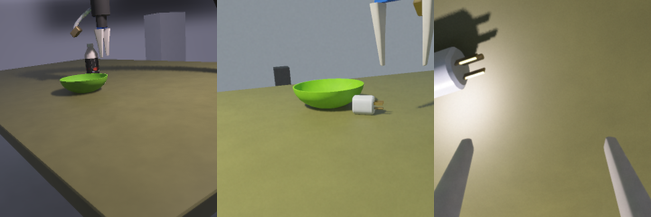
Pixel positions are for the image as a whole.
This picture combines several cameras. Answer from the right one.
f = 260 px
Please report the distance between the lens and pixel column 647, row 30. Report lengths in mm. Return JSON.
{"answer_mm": 206}
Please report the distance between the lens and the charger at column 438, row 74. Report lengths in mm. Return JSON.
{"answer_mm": 180}
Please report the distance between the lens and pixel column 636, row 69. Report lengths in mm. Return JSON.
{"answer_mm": 228}
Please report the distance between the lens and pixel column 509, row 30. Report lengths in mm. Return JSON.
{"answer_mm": 200}
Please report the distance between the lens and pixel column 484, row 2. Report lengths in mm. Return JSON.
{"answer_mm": 186}
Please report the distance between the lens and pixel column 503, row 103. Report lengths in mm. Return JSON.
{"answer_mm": 245}
